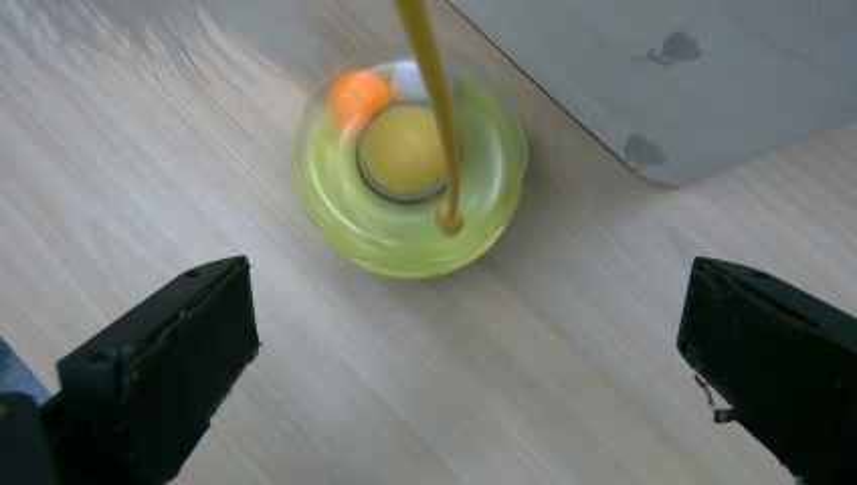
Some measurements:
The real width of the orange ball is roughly 2 cm.
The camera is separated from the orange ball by 16 cm.
